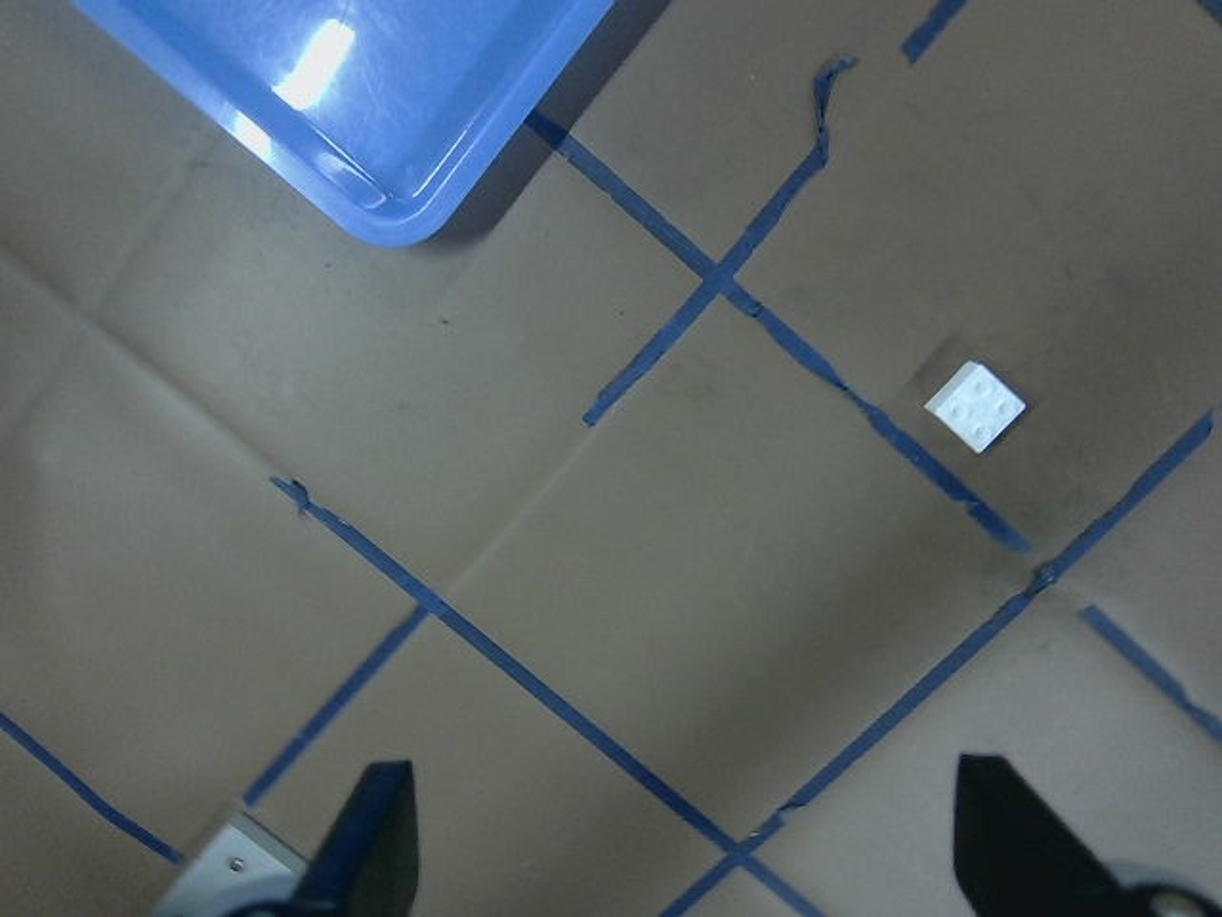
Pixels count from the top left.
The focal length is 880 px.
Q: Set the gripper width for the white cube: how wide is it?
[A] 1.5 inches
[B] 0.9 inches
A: A
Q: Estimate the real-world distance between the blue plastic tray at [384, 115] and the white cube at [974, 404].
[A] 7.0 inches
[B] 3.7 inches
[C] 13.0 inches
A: C
